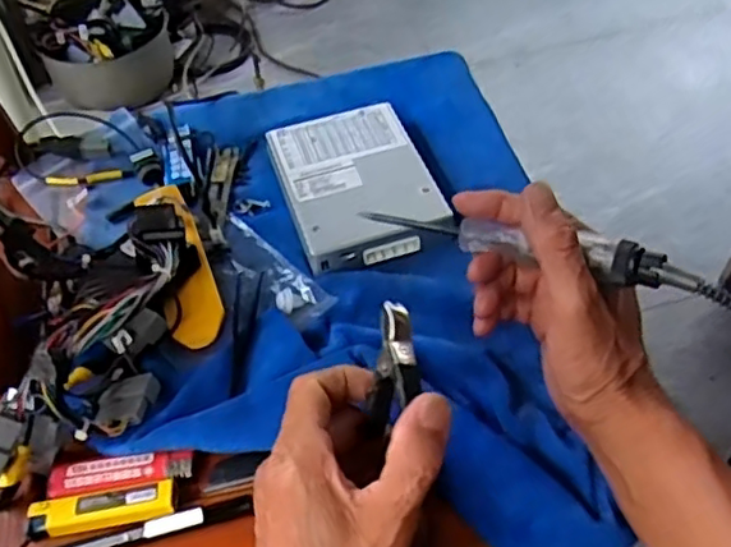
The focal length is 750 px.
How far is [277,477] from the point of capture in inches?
13.71

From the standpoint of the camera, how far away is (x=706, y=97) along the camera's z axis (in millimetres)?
1236

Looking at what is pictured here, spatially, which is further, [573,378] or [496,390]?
[496,390]

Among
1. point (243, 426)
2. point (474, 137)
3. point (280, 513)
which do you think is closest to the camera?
point (280, 513)

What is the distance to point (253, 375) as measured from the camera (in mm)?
459

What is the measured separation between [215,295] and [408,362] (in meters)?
0.189

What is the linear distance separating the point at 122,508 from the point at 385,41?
111.0 cm

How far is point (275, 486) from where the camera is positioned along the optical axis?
34.9cm

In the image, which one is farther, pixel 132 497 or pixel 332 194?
pixel 332 194

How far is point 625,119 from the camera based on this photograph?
1.308 m

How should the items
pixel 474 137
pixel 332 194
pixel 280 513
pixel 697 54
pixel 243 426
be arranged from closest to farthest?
pixel 280 513 < pixel 243 426 < pixel 332 194 < pixel 474 137 < pixel 697 54

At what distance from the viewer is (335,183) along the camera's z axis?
54.0 cm

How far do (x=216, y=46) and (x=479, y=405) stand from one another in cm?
105.9

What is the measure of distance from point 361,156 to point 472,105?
0.406 ft

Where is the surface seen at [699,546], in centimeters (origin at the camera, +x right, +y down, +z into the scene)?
(15.6, 12.8, 35.2)

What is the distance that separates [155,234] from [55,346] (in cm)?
10.2

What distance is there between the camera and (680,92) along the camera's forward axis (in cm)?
126.9

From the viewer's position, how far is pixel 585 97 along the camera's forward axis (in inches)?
53.44

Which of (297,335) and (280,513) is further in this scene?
(297,335)

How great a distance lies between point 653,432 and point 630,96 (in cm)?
108.0

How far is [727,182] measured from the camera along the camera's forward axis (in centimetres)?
115.0

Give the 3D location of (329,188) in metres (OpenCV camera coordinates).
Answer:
(-0.026, -0.061, 0.536)

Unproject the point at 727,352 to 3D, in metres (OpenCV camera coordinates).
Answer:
(0.440, 0.095, 0.913)
